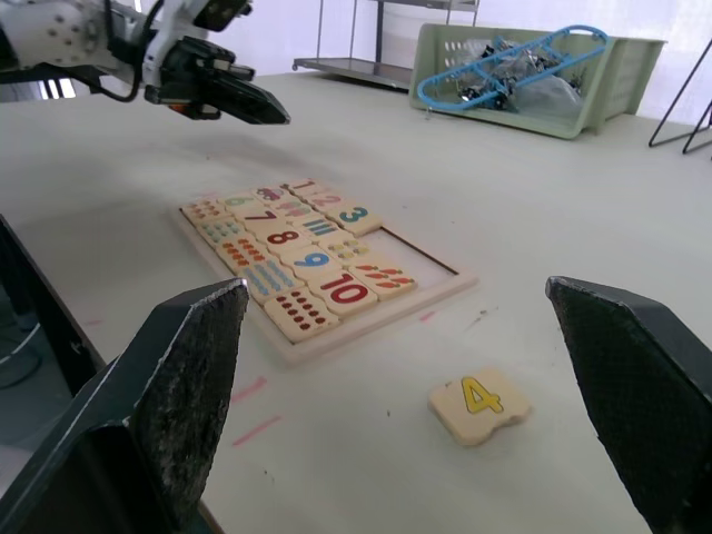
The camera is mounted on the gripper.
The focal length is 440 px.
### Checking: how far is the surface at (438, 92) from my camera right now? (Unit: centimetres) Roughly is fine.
63 centimetres

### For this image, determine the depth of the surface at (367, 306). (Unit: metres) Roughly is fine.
0.23 metres

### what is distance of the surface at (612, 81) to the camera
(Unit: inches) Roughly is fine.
20 inches

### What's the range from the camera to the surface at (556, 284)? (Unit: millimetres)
96 millimetres

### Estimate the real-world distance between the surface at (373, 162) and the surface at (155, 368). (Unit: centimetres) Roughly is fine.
39 centimetres

